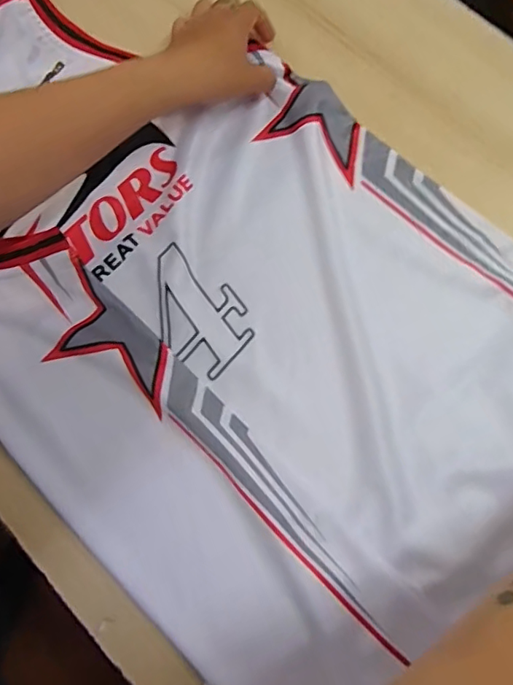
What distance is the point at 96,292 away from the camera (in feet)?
1.369

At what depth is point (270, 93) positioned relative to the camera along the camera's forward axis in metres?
0.454

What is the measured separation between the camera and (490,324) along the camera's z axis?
446 mm

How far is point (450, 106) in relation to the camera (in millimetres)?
490

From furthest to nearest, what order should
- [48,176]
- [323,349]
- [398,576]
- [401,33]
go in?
[401,33] → [323,349] → [398,576] → [48,176]

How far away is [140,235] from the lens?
0.435 meters

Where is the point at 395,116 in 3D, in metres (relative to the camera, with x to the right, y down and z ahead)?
(0.125, -0.213, 0.501)

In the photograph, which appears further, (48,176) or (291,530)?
(291,530)

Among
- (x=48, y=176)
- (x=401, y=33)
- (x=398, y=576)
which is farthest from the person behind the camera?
(x=401, y=33)

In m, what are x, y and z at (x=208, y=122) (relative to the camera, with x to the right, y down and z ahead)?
(-0.044, -0.193, 0.449)

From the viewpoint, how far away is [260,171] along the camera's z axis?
45.3 cm

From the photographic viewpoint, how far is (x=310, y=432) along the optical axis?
42.6cm

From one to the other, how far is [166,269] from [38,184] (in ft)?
0.405

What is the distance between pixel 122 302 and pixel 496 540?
31.9 cm

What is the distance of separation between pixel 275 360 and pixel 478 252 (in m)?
0.189

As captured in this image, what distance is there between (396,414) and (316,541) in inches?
4.39

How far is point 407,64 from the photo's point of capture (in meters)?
0.492

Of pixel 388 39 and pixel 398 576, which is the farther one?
pixel 388 39

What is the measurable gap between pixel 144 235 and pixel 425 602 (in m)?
0.334

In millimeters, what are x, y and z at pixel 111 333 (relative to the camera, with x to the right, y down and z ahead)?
(-117, -9, 412)

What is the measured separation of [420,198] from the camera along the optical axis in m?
0.461

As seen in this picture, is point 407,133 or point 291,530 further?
point 407,133

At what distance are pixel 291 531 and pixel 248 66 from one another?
0.359 m
